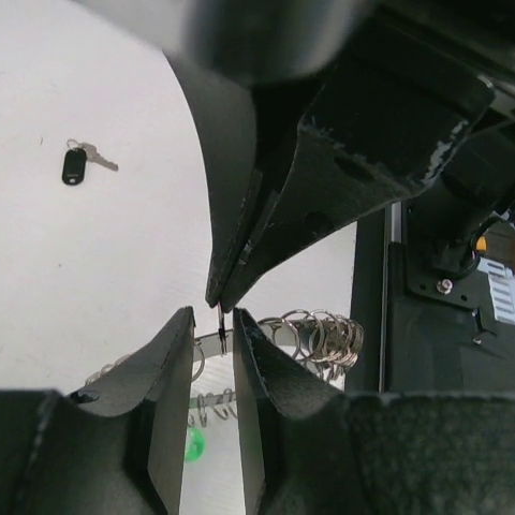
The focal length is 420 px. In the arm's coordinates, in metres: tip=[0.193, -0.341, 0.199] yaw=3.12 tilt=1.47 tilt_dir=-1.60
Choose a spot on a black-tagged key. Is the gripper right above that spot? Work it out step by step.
Black-tagged key: at (76, 156)
Going straight down, the gripper lands at: (211, 312)
Error right in the picture ≈ -0.121 m
Error up in the picture ≈ 0.262 m
Picture right, in the arm's axes = (cos(yaw), sin(yaw)) = (cos(3.12), sin(3.12)) = (-1.000, 0.022)
Picture up, in the arm's axes = (-sin(yaw), cos(yaw)) = (-0.022, -1.000)
Move = error right × picture right + error up × picture up = -0.121 × (-1.000, 0.022) + 0.262 × (-0.022, -1.000) = (0.115, -0.265) m
Target = tip + move = (0.193, -0.341) + (0.115, -0.265) = (0.308, -0.606) m
Length of the move = √(0.115² + (-0.265)²) = 0.289 m
Lined up (within 0.02 m)? 0.289 ≥ 0.02, so no
